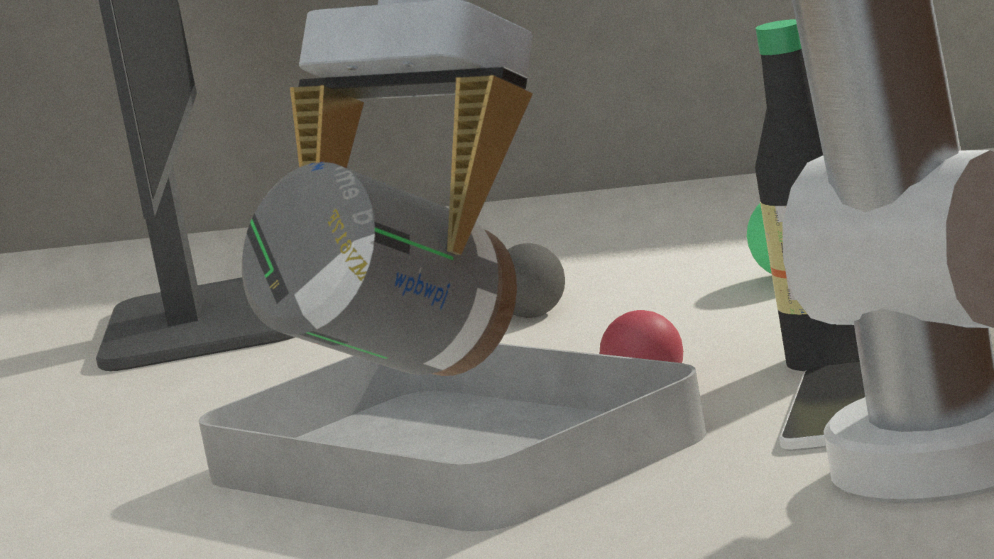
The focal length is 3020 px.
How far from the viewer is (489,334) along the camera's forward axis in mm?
1399

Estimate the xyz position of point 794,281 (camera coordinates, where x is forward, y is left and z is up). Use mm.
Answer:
(1742, -172, -1)

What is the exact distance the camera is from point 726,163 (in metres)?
2.673

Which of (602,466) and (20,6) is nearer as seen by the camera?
(602,466)

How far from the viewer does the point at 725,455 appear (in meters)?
1.870

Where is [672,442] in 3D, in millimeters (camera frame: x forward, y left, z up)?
(1892, -110, -102)

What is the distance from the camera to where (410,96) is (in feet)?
4.724

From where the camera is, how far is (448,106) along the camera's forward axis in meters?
2.738

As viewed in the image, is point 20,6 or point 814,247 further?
point 20,6

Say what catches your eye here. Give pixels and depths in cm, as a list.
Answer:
- tray [456,430]: 202.1 cm
- jar [375,273]: 132.7 cm

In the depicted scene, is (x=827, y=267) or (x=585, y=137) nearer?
(x=827, y=267)

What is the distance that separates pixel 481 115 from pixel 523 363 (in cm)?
70.8

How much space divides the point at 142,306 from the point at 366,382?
47.1 cm

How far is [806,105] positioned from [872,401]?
30.4 cm

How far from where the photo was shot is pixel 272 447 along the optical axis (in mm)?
1942

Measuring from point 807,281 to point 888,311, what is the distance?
1.98 inches

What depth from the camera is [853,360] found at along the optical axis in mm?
2017

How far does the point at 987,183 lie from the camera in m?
1.704
